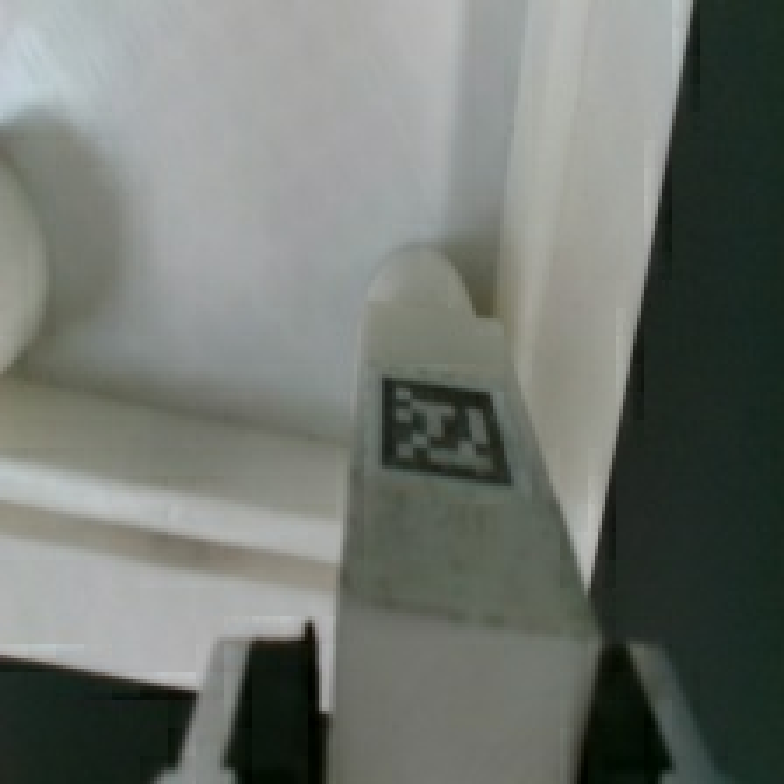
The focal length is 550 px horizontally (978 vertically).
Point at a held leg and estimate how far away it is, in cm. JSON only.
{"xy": [449, 526], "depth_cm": 7.2}
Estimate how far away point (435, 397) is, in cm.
9.4
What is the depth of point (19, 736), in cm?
17.4
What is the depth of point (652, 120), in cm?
11.2
